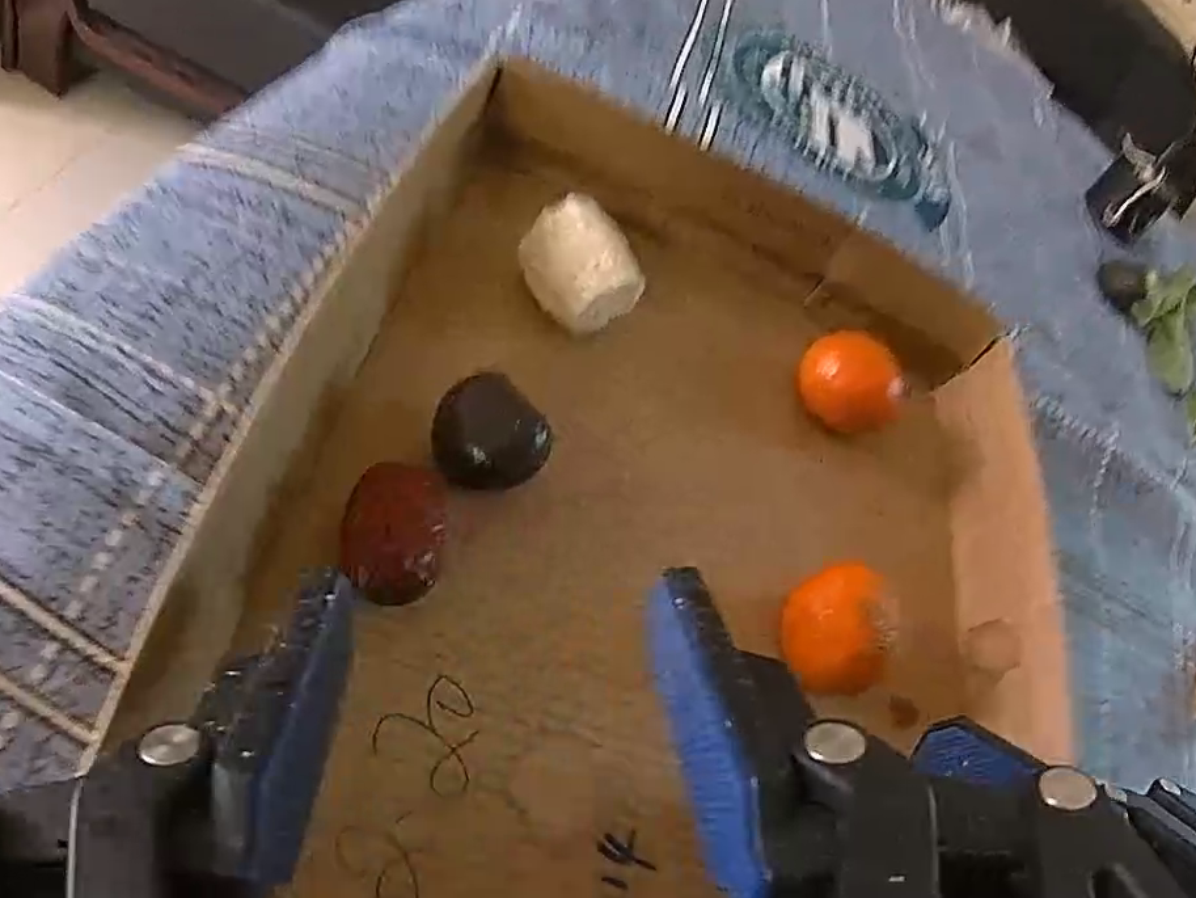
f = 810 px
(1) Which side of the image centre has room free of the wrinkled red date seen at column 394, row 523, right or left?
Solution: right
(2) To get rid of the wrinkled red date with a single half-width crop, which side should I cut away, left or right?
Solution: left
